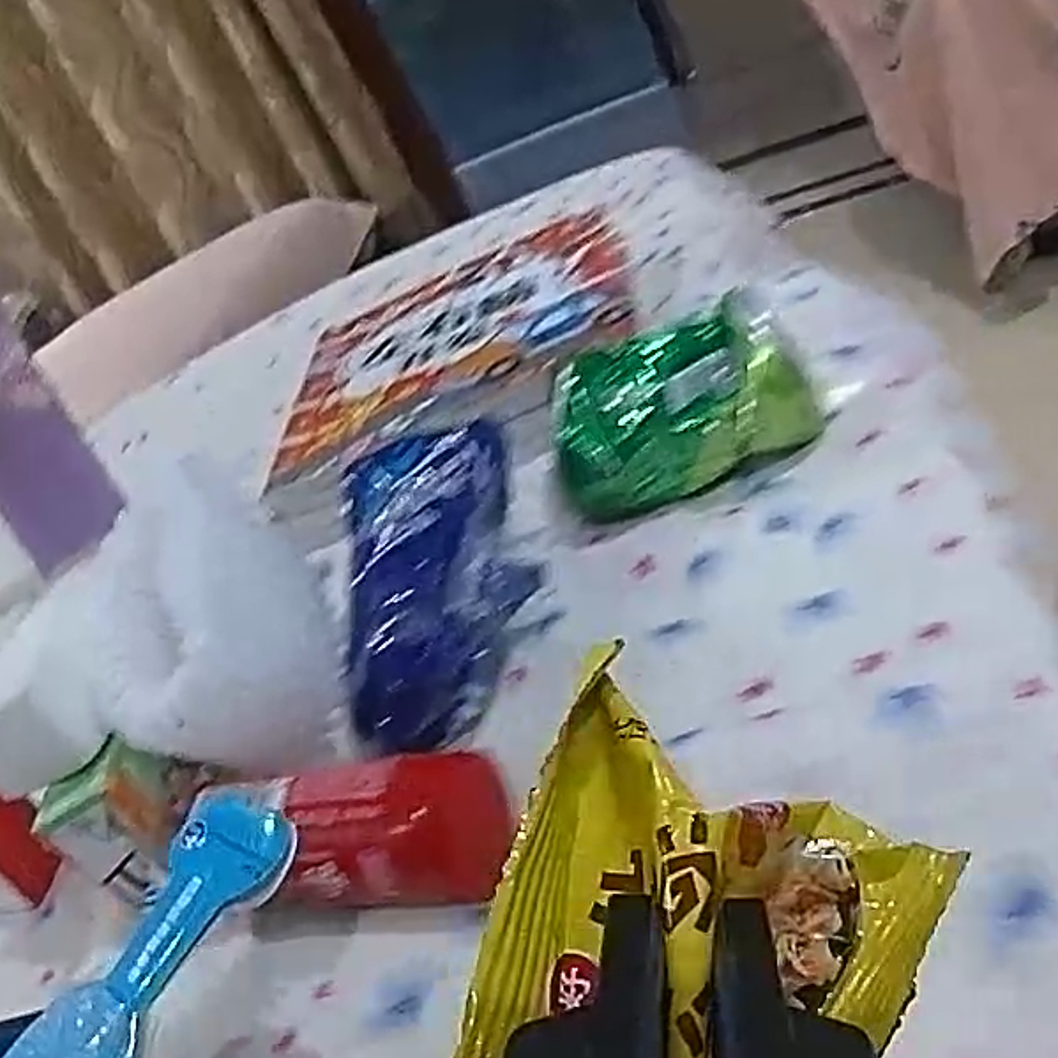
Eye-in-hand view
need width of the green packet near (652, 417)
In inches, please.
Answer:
3.1 in wide.
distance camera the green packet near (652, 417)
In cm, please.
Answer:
Looks like 32.7 cm.
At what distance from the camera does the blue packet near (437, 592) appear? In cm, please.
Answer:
Somewhere near 27.5 cm.
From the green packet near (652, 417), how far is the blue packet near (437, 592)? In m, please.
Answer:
That's roughly 0.094 m.
